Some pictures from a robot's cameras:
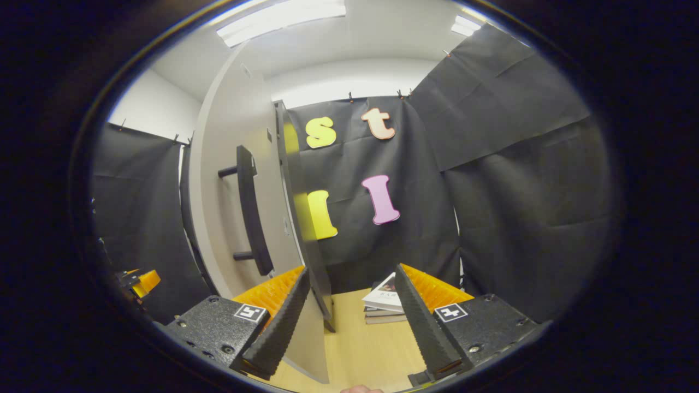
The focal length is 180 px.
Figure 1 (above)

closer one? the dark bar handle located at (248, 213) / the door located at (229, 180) The dark bar handle
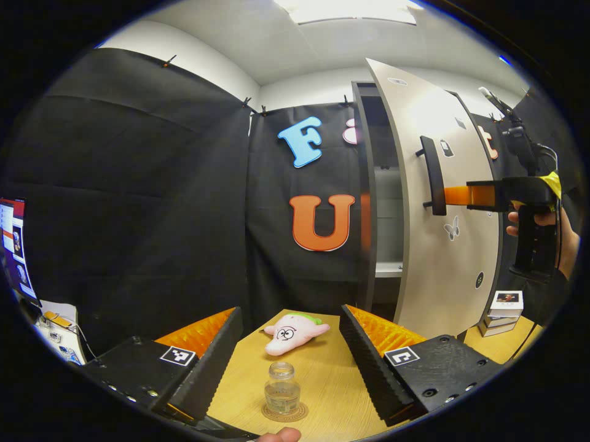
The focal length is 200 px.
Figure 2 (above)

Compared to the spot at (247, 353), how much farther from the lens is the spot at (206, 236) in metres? About 0.346 metres
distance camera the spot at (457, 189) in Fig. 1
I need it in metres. About 0.777 metres
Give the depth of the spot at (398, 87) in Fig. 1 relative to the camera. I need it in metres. About 1.011 metres
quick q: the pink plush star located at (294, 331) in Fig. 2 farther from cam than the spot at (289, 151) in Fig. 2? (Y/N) N
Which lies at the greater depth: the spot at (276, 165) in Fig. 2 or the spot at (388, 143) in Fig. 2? The spot at (276, 165) in Fig. 2
